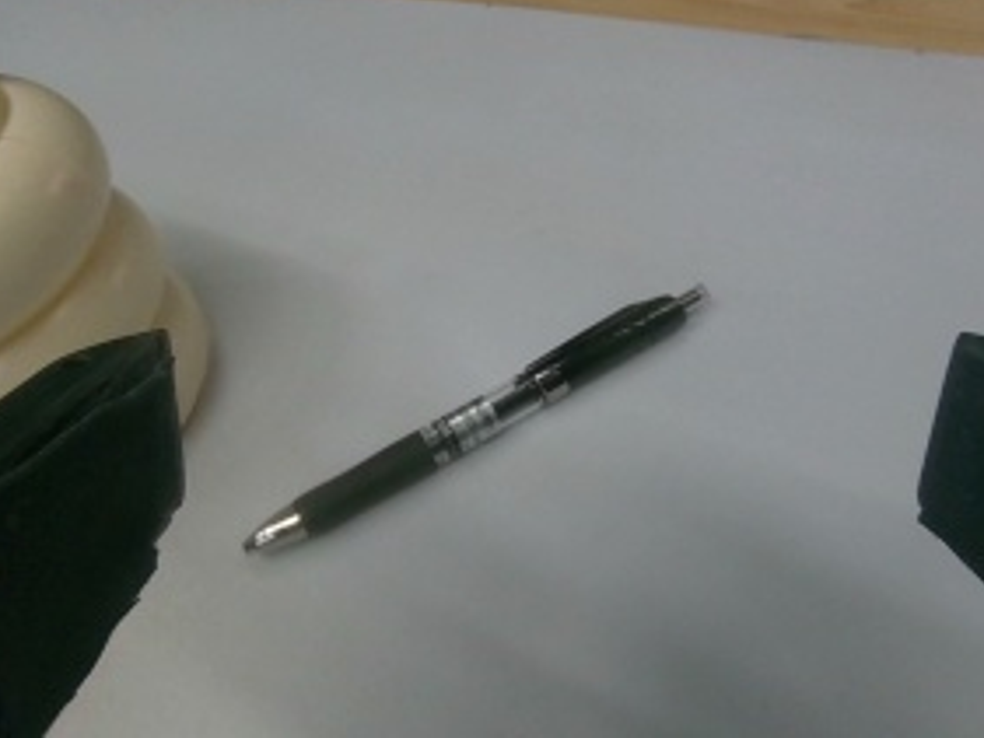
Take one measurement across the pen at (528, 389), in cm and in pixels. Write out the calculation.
Real size ≈ 14.8 cm
Endpoints: (251, 552), (702, 289)
Apparent size = √((702 − 251)² + (552 − 289)²) = 522 px
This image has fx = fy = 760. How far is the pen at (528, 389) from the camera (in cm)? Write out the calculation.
Distance from the camera = focal length × real size ÷ apparent size = 760 × 14.8 ÷ 522 = 21.5 cm
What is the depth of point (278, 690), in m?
0.179
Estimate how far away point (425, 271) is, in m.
0.266
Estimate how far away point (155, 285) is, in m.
0.212
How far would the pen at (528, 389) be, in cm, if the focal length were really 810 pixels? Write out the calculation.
Distance from the camera = focal length × real size ÷ apparent size = 810 × 14.8 ÷ 522 = 23.0 cm
